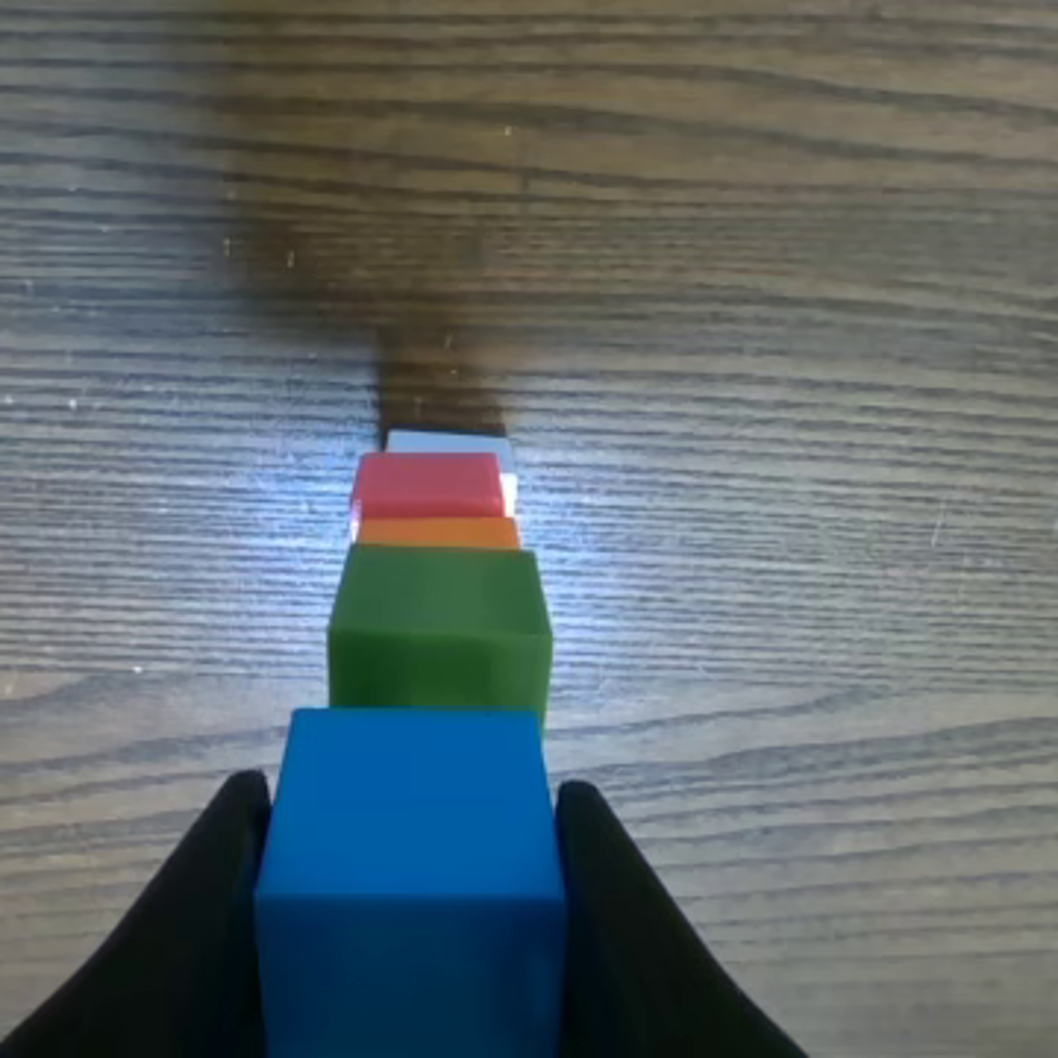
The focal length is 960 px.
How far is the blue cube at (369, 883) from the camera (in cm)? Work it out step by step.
Real size ≈ 2.6 cm
Edge pixels: (260, 883), (562, 883)
Size in pixels = 562 - 260 = 302 px
Depth = focal length · real size / size in pixels = 960 · 2.6 / 302 = 8.3 cm
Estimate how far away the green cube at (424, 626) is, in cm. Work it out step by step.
Real size ≈ 2.7 cm
Edge pixels: (333, 619), (550, 637)
Size in pixels = √((550 - 333)² + (637 - 619)²) = 218 px
Depth = focal length · real size / size in pixels = 960 · 2.7 / 218 = 11.9 cm
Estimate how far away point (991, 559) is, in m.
0.214
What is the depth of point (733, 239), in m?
0.192
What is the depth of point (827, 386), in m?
0.202
